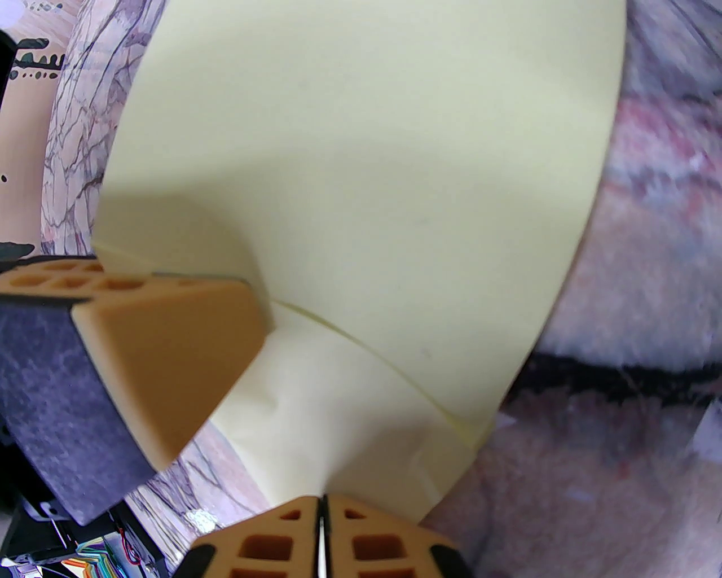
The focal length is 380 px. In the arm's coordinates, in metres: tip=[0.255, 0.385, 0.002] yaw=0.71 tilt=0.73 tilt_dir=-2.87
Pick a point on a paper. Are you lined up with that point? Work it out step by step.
Paper: pixel (319, 418)
Spot straight below the gripper: (335, 480)
Gap right in the picture ≈ -0.004 m
Gap up in the picture ≈ 0.020 m
Picture right, in the arm's axes = (cos(yaw), sin(yaw)) = (cos(0.71), sin(0.71)) = (0.758, 0.652)
Picture up, in the arm's axes = (-sin(yaw), cos(yaw)) = (-0.652, 0.758)
Move = gap right × picture right + gap up × picture up = -0.004 × (0.758, 0.652) + 0.020 × (-0.652, 0.758) = (-0.016, 0.013) m
New position = tip + move = (0.255, 0.385) + (-0.016, 0.013) = (0.239, 0.398) m
Distance to move = √((-0.016)² + 0.013²) = 0.021 m
Lined up (within 0.02 m)? 0.021 ≥ 0.02, so no
